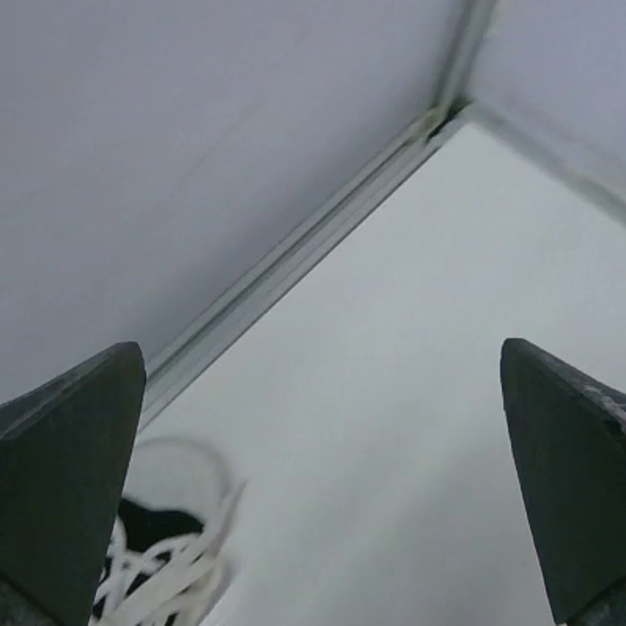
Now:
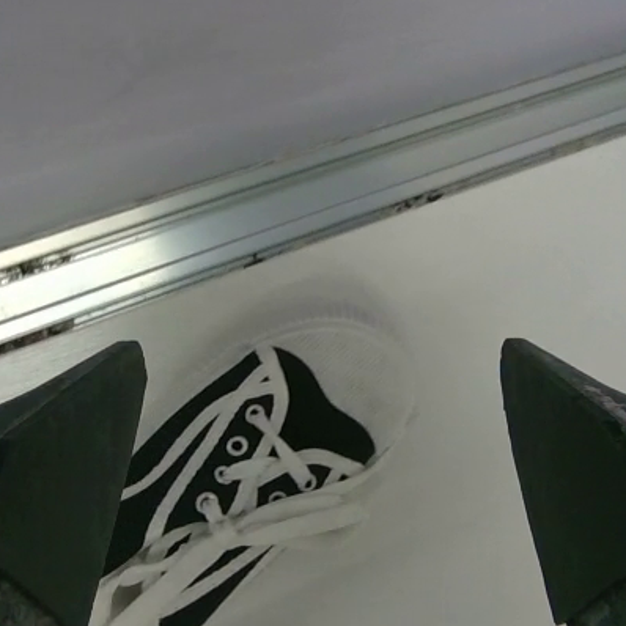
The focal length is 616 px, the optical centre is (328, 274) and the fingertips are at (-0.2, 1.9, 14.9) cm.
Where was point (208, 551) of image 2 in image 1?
out of view
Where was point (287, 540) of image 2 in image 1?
[155, 611]
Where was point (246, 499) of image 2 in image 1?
[113, 603]
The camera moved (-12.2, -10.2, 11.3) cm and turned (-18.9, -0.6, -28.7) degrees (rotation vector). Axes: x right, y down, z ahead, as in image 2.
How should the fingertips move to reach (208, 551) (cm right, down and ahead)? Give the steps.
Match in image 1: out of view, so can't triangulate
Depth by eye ≈ 23.7 cm
Right of the camera ≈ -4.7 cm
Down from the camera ≈ 10.8 cm
From the fingertips = (right, down, depth) − fingertips = (-4.7, 10.8, 23.7) − (-0.2, 1.9, 14.9) = (-4.5, 8.9, 8.8) cm
Is that point where the fingertips would close? no
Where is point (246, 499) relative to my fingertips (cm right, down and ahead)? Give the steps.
Match in image 1: (113, 603)
Lens distortion: small
With the camera's turn undone = (113, 603) rotated by (18.9, 0.6, 28.7) degrees = (64, 256)
Disparity in y = 256 − 499 = -243 px
Pixels from centre = 256 − 274 = -18 px
Depth = (focal length × move down − pixels from centre × move ahead) / disparity = (616 × (-10.2) − (-18) × 11.3) / (-243) = (-6283.2 − (-203.4)) / (-243) = -6079.8 / (-243) = 25.0 cm
Right of the camera = (x − centre x) × depth / focal length = (246 − 328) × 25.0 / 616 = -3.3 cm
Down from the camera = (y − centre y) × depth / focal length = (499 − 274) × 25.0 / 616 = 9.1 cm
From the fingertips = (right, down, depth) − fingertips = (-3.3, 9.1, 25.0) − (-0.2, 1.9, 14.9) = (-3.1, 7.2, 10.1) cm
Is that point where the fingertips would close? no
